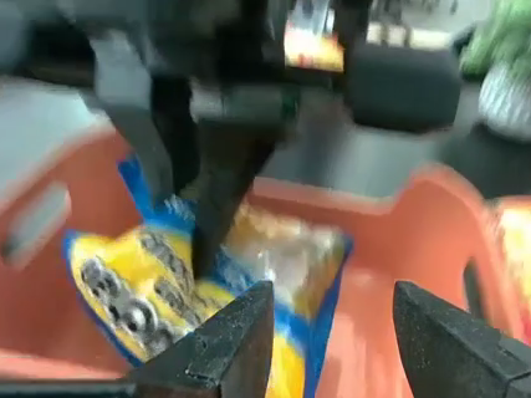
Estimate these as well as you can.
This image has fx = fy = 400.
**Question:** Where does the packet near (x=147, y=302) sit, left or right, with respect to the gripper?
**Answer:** left

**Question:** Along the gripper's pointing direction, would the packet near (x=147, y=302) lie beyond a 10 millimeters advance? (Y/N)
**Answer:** Y

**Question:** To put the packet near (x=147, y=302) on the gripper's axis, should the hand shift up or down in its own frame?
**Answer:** down

